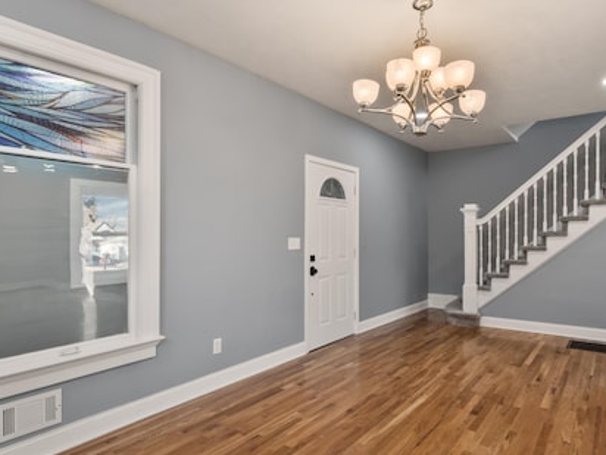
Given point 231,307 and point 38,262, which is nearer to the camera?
point 38,262

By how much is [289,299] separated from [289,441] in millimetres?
1689

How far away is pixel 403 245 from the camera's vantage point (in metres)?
6.16

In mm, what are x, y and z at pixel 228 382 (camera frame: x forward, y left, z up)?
(3554, 606, -1300)

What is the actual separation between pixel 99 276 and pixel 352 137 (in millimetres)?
3286

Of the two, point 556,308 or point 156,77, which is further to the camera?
point 556,308

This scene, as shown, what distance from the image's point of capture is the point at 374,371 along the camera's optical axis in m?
3.75

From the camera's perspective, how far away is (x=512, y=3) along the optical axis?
2447mm

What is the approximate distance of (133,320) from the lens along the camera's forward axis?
9.69 feet

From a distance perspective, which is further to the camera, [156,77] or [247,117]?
[247,117]

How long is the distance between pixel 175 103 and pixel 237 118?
0.60 meters

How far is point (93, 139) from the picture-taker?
110 inches

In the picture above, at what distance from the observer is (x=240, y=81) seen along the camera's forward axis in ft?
12.0

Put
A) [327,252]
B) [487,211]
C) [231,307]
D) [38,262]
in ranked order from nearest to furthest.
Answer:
[38,262], [231,307], [327,252], [487,211]

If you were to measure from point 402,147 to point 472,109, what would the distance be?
134 inches

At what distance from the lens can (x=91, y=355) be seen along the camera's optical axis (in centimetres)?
269

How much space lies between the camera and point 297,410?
3.02 meters

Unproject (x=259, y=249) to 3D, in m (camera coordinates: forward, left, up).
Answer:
(3.86, 0.38, -0.20)

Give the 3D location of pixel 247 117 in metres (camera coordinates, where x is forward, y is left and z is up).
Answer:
(3.74, 0.48, 1.00)

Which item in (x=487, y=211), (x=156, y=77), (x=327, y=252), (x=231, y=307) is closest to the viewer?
(x=156, y=77)

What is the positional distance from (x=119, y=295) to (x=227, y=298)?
0.89 m

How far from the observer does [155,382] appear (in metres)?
3.07

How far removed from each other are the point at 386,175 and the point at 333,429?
150 inches
